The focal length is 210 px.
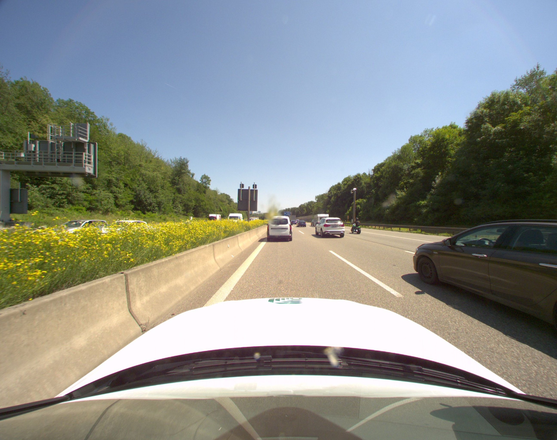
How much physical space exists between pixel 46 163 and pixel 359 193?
2958 inches

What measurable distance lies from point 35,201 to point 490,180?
5324cm

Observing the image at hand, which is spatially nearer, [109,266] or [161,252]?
[109,266]

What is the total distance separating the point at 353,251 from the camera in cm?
985

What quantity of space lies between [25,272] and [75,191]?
142ft

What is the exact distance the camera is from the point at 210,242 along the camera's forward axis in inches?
259

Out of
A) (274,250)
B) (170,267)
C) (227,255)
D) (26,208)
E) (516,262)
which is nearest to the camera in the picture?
(516,262)

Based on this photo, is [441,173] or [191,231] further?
[441,173]

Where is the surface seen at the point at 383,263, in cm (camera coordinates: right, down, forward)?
(341, 149, 707)

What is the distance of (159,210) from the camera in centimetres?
5419

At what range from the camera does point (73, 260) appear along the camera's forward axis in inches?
92.8

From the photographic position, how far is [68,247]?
7.52 ft

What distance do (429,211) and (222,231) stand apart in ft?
107

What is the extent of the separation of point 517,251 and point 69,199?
4530cm

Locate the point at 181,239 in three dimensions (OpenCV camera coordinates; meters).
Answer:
(-2.25, 0.46, 4.63)

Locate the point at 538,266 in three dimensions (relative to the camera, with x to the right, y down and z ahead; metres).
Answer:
(3.33, 0.61, 2.71)

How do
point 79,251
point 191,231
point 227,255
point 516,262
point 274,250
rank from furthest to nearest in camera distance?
point 274,250, point 227,255, point 191,231, point 516,262, point 79,251

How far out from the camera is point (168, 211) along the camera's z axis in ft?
191

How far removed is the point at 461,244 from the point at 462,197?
89.8ft

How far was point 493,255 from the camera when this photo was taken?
3346 mm

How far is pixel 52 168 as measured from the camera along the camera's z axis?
19305 millimetres

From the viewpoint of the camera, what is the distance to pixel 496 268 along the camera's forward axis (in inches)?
127

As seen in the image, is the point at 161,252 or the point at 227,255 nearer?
the point at 161,252
